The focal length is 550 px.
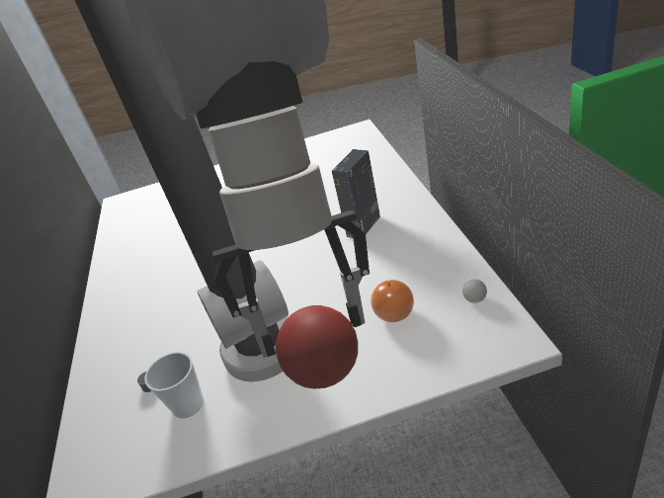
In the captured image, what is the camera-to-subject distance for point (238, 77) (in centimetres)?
38.6

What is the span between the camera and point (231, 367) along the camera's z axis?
94.1 cm

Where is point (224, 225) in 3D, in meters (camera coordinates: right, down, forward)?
(-0.161, -0.035, 0.827)

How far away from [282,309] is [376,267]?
0.28m

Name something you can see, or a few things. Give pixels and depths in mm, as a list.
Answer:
- box (357, 189): 1148 mm
- cup (169, 374): 928 mm
- ball (474, 290): 962 mm

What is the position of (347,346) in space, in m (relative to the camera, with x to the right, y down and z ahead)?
(0.013, 0.082, 0.464)

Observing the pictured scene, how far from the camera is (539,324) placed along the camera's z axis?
1346 mm

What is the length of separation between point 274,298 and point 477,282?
360 millimetres

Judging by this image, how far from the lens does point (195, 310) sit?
113.0cm

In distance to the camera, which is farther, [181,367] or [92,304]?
[92,304]

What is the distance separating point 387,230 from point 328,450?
2.943 feet

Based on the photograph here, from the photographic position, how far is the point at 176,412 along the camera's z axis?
0.90 m

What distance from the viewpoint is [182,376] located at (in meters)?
0.94

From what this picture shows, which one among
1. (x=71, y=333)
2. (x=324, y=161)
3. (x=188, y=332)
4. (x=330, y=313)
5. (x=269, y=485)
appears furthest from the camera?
(x=269, y=485)

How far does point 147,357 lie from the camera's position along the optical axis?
3.444 feet

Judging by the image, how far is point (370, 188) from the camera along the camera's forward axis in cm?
119.5

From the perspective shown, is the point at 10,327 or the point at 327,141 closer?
the point at 10,327

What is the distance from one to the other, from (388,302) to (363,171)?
0.33 metres
